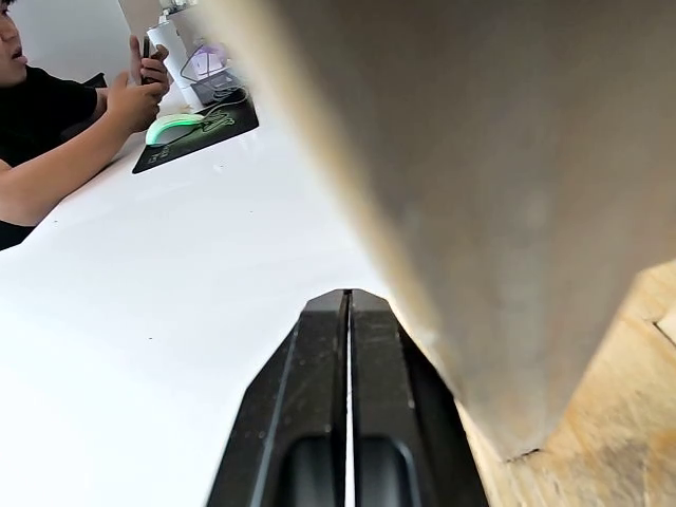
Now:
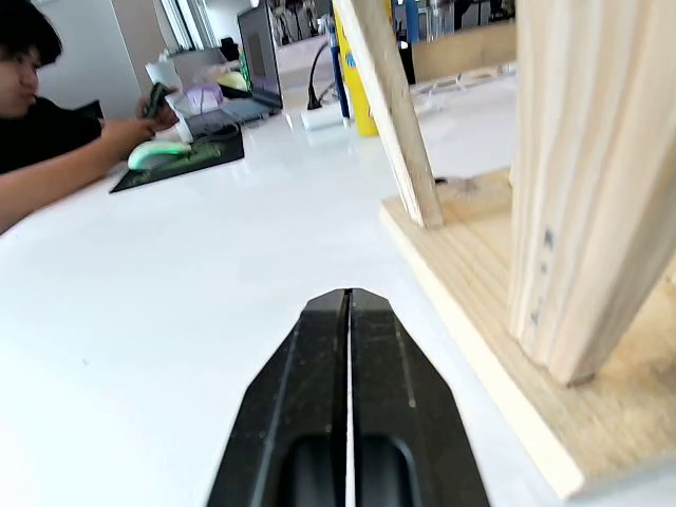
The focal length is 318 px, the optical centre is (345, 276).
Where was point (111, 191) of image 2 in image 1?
[133, 171]
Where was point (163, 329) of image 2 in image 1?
[209, 305]
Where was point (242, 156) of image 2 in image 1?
[256, 125]
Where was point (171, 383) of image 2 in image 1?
[226, 354]
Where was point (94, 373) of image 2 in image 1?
[155, 347]
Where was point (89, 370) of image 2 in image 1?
[150, 345]
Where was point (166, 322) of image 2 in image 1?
[211, 299]
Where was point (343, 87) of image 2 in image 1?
hidden
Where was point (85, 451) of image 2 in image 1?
[160, 415]
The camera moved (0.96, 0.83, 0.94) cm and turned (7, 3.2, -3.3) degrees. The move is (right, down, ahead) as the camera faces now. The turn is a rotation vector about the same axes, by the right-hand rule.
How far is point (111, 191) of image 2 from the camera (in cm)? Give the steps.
Match in image 1: (133, 171)
Lens distortion: small
Without the rotation = (133, 171) rotated by (-7, -3.2, 3.3) degrees = (120, 197)
Disparity in x = 120 - 111 = 9 px, too small to triangulate
Estimated depth ~ 56.1 cm
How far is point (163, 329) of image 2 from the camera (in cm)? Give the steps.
Match in image 1: (209, 305)
Lens distortion: small
Without the rotation = (209, 305) rotated by (-7, -3.2, 3.3) degrees = (182, 337)
Disparity in x = 182 - 163 = 19 px
Pixels from centre = 182 - 345 = -163 px
Depth = (focal length * move right - pixels from centre * move ahead) / disparity = (318 * 0.96 - (-163) * 0.94) / 19 = (305.28 - (-153.22)) / 19 = 458.5 / 19 = 24.1 cm
